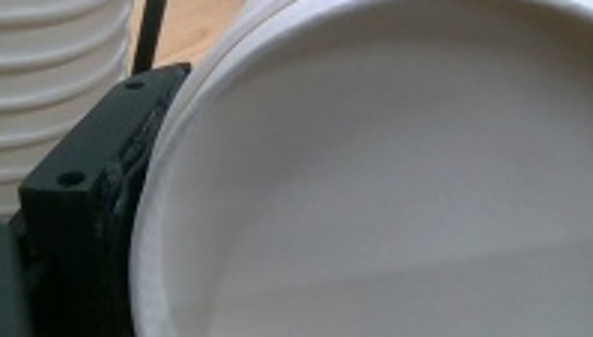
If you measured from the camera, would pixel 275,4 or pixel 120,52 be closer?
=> pixel 275,4
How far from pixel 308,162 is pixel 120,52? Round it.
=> 15 centimeters
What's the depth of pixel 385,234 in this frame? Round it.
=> 7 centimeters
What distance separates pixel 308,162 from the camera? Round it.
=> 7 centimeters
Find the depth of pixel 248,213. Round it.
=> 7 centimeters
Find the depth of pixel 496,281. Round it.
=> 7 centimeters
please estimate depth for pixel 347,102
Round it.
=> 7 centimeters
